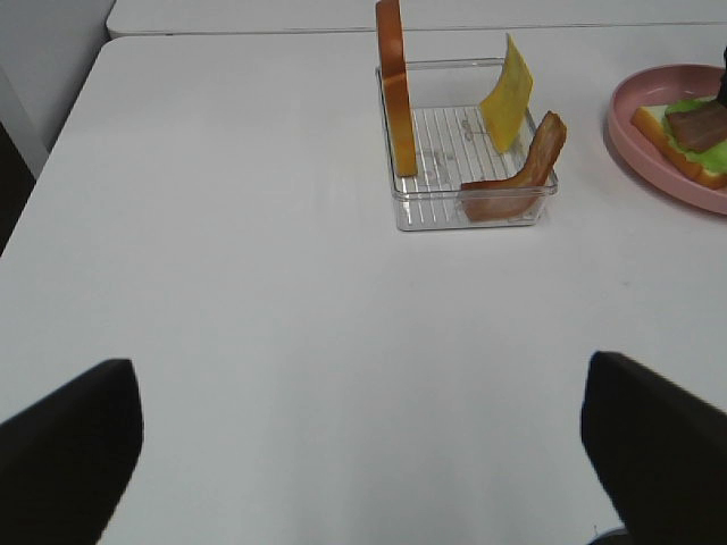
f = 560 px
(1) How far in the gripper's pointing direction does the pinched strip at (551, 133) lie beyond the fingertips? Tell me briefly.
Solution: Estimated 357mm.
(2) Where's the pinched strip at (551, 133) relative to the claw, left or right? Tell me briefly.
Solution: Right.
